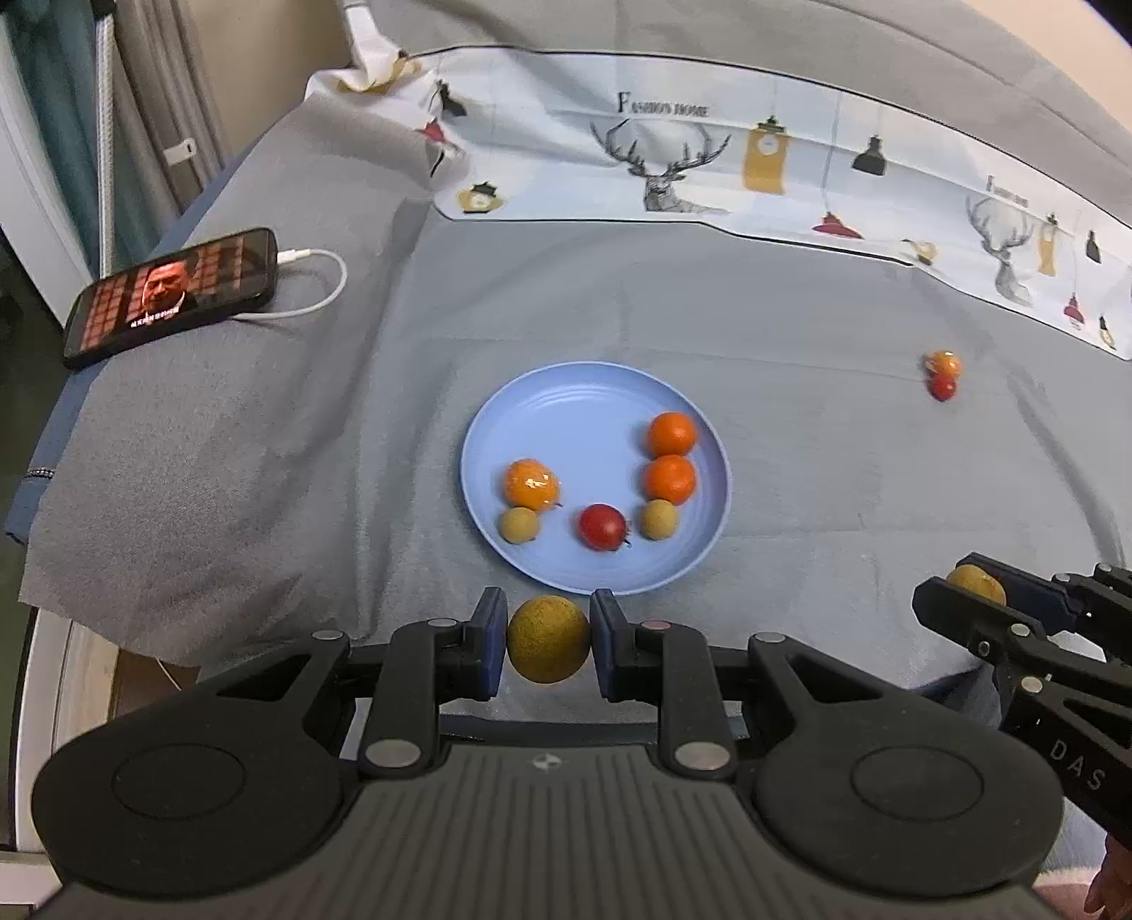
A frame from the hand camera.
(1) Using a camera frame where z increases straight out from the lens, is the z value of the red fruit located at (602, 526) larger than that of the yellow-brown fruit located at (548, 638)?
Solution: Yes
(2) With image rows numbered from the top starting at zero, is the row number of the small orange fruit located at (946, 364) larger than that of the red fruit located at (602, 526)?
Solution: No
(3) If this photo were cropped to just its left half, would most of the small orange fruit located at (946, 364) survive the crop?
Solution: No
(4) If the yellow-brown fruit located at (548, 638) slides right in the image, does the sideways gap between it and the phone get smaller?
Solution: No
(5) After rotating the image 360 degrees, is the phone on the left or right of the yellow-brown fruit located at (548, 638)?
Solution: Left
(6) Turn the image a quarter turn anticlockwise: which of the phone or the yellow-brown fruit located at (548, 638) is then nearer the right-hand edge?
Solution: The yellow-brown fruit
